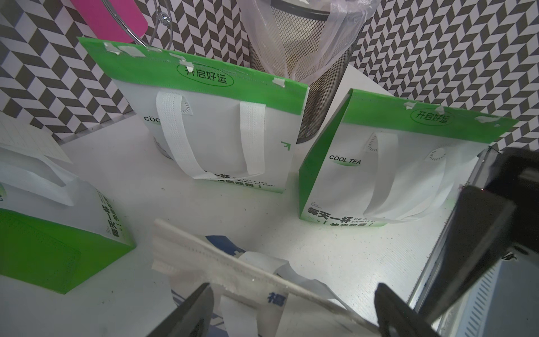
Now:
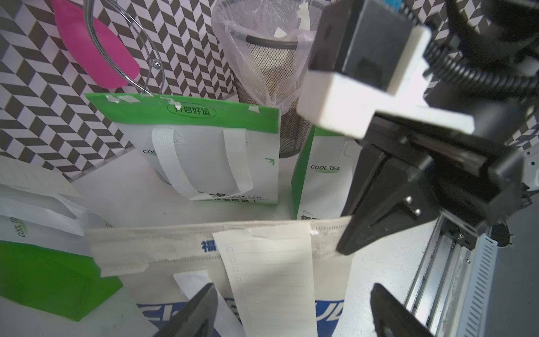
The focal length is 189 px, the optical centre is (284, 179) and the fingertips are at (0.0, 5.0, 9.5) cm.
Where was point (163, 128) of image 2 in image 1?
[170, 92]
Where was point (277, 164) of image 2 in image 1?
[292, 150]
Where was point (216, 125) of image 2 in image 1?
[231, 97]
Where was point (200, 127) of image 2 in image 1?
[213, 97]
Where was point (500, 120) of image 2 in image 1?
out of view
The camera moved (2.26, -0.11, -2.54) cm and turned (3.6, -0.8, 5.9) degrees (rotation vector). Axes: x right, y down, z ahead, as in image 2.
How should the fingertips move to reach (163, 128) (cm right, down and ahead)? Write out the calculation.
Same point in image 1: (170, 92)
Lens distortion: small, but non-square pixels can throw off triangulation
Estimated depth ≈ 22.5 cm
Right of the camera ≈ -14.5 cm
Down from the camera ≈ -5.8 cm
Offset = (right, down, depth) − fingertips = (-14.5, -5.8, 22.5) − (0.0, 5.0, 9.5) = (-14.5, -10.8, 13.0) cm
Would closing now pinch that exact spot? no
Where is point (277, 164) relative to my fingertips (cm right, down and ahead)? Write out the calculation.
Same point in image 1: (292, 150)
Lens distortion: small
Without the rotation = (292, 150) rotated by (-3.6, 0.8, -5.9) degrees = (292, 161)
Parallax in x = 292 − 277 = 15 px
Pixels from centre = 292 − 284 = 8 px
Depth = (focal length × move right − pixels from centre × move ahead) ÷ parallax = (189 × 2.26 − 8 × (-2.54)) ÷ 15 = (427.14 − (-20.32)) ÷ 15 = 447.46 ÷ 15 = 29.8 cm
Right of the camera ≈ -1.1 cm
Down from the camera ≈ -2.1 cm
Offset = (right, down, depth) − fingertips = (-1.1, -2.1, 29.8) − (0.0, 5.0, 9.5) = (-1.1, -7.1, 20.3) cm
Would closing now pinch that exact spot? no
